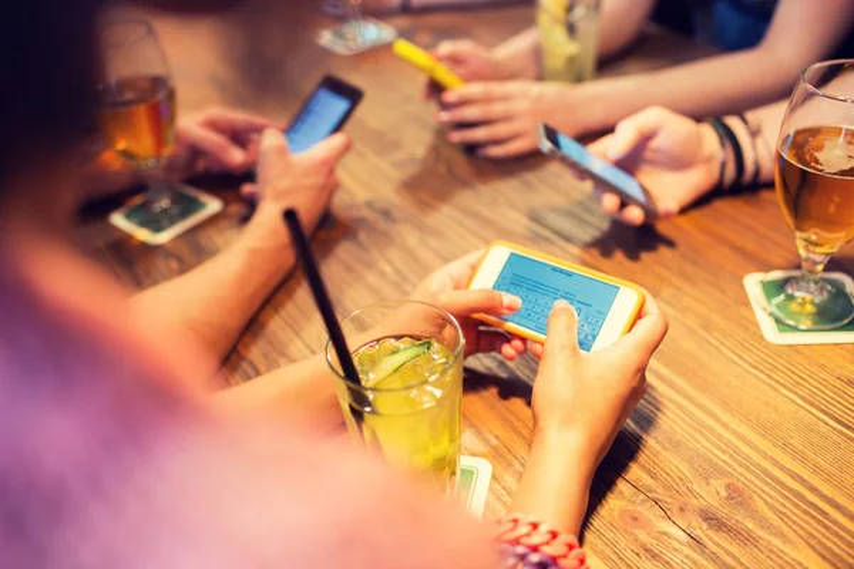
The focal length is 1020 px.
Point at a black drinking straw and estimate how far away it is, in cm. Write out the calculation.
Position in the image: (320, 295)
Edges: (288, 209), (356, 384)
Apparent size = sqrt((356 - 288)^2 + (384 - 209)^2) = 188 px
Real size ≈ 9.3 cm
Depth = focal length * real size / apparent size = 1020 * 9.3 / 188 = 50.5 cm
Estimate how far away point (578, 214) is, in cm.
84.5
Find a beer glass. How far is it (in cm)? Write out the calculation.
Position in the image: (819, 191)
Edges: (813, 327), (824, 63)
Apparent size = sqrt((824 - 813)^2 + (327 - 63)^2) = 264 px
Real size ≈ 17.5 cm
Depth = focal length * real size / apparent size = 1020 * 17.5 / 264 = 67.6 cm
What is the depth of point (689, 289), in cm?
74.6
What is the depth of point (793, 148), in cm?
67.9
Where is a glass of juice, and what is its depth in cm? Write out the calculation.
Position in the image: (404, 386)
Edges: (386, 302), (440, 490)
Apparent size = sqrt((440 - 386)^2 + (490 - 302)^2) = 196 px
Real size ≈ 11.1 cm
Depth = focal length * real size / apparent size = 1020 * 11.1 / 196 = 57.8 cm
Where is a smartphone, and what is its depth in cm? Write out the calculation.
Position in the image: (554, 285)
Edges: (476, 270), (635, 319)
Apparent size = sqrt((635 - 476)^2 + (319 - 270)^2) = 166 px
Real size ≈ 11.2 cm
Depth = focal length * real size / apparent size = 1020 * 11.2 / 166 = 68.8 cm
